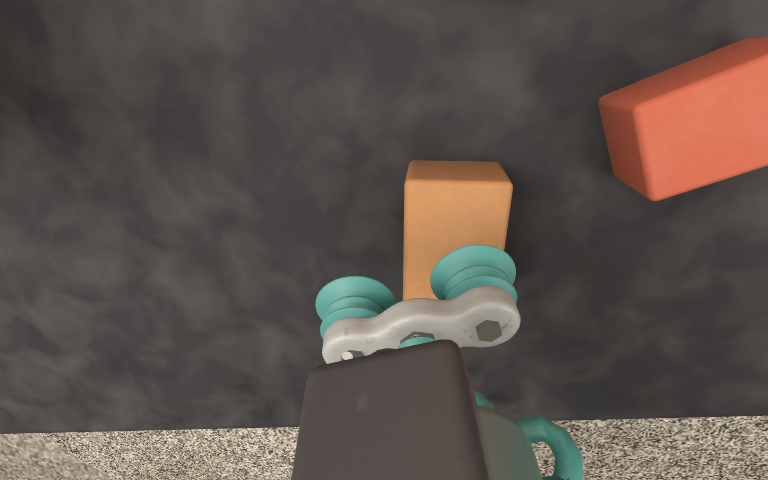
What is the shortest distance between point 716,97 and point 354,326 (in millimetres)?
196

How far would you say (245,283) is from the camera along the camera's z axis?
0.318m

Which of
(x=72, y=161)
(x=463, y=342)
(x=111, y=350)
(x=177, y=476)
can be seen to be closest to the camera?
(x=463, y=342)

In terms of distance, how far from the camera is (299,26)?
231 mm

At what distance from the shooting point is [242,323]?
33.7cm

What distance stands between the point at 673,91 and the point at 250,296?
0.310 meters

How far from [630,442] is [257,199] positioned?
5.474ft

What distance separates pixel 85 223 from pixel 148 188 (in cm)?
7.1

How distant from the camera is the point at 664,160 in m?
0.193

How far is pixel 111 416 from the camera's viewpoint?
414mm

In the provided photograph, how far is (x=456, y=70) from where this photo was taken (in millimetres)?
232

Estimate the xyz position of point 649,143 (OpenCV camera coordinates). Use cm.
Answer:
(13.2, -4.8, 19.1)

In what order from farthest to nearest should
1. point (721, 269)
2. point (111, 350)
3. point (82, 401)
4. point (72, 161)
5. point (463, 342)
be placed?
point (82, 401)
point (111, 350)
point (72, 161)
point (721, 269)
point (463, 342)

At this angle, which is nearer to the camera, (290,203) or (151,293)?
(290,203)

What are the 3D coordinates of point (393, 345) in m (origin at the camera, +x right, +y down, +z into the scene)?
(0.003, 0.037, 0.133)

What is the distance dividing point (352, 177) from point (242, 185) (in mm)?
82

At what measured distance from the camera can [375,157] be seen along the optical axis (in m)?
0.260

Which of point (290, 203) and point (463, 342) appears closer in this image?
point (463, 342)

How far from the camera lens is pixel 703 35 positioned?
0.210 m

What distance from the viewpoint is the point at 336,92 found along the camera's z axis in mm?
245

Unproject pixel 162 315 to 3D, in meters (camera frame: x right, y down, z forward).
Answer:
(-0.198, 0.068, 0.344)

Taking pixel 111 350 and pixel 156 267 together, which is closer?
pixel 156 267

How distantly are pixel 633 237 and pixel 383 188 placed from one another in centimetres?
17.5
